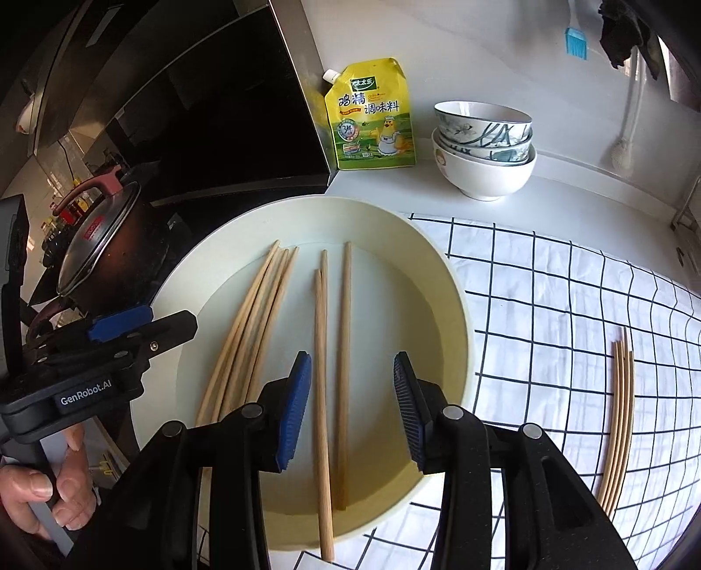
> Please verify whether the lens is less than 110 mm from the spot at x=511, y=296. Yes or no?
no
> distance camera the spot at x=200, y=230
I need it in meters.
0.415 m
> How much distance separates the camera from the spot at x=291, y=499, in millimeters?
158 mm
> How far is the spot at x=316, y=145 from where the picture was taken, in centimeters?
34.2 cm
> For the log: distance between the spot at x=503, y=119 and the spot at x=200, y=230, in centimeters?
50.2 cm
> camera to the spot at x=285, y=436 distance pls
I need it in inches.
2.8 in
